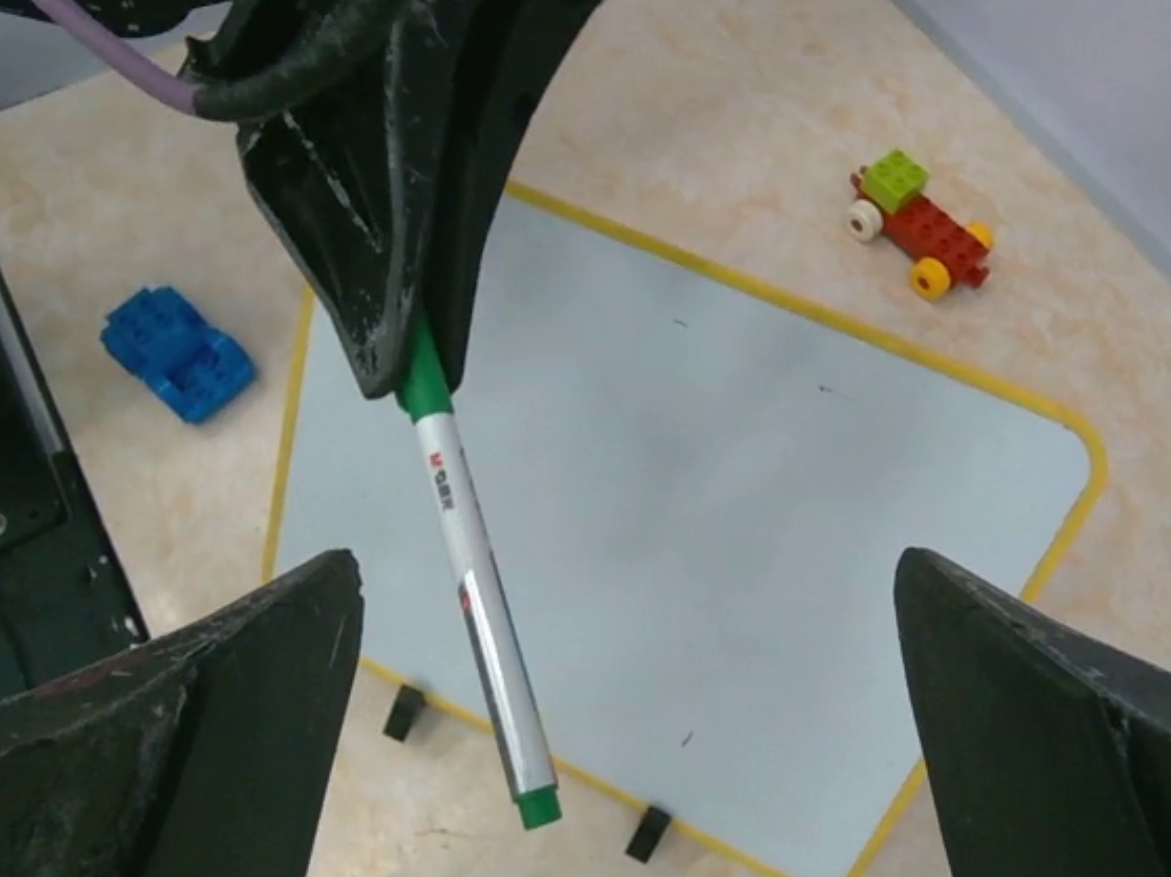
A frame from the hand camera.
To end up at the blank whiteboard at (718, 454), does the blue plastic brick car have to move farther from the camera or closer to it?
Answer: closer
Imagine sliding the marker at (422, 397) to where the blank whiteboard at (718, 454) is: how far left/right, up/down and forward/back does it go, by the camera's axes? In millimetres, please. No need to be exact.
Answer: right: 84; down: 16; forward: 165
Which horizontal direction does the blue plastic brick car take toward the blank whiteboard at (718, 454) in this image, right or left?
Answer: right
